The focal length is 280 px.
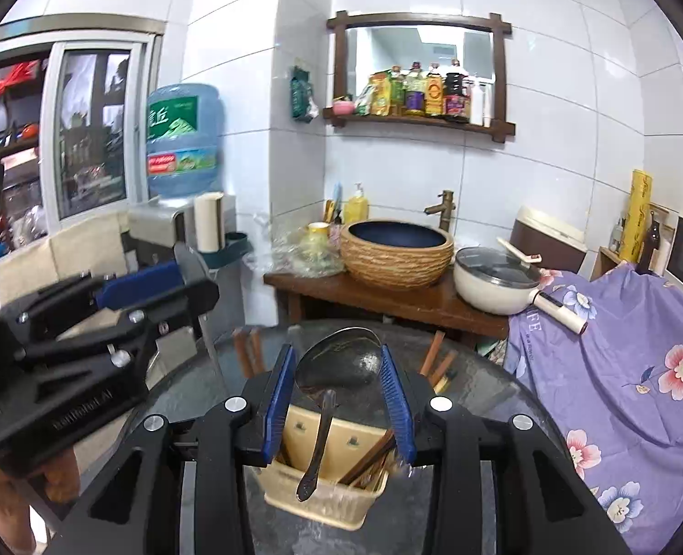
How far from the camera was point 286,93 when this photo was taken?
81.4cm

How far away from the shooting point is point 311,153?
1068 mm

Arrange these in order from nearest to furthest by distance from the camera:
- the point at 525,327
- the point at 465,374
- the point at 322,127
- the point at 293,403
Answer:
the point at 293,403
the point at 465,374
the point at 525,327
the point at 322,127

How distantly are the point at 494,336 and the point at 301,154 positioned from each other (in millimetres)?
919

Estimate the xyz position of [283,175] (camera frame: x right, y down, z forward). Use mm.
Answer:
(-202, -360, 935)

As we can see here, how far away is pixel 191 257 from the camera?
0.498 feet

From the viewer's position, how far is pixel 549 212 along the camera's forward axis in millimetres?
896

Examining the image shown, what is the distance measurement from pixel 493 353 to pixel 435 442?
0.785 m

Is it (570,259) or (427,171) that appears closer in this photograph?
(570,259)

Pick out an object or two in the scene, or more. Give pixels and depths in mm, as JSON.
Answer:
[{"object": "utensil holder", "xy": [322, 495], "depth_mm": 209}, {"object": "steel spoon", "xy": [337, 364], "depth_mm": 122}, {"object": "table", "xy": [473, 385], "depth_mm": 498}]

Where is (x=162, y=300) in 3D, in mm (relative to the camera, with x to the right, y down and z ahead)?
(-81, 11, 109)

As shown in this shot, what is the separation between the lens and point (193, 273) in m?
0.143

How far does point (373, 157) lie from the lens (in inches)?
43.63

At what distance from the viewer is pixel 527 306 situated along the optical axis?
682 mm

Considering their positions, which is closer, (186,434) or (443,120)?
(186,434)

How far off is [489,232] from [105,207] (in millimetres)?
1513

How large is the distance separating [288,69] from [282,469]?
1080 mm

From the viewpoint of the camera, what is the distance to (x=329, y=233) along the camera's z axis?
110.4 centimetres
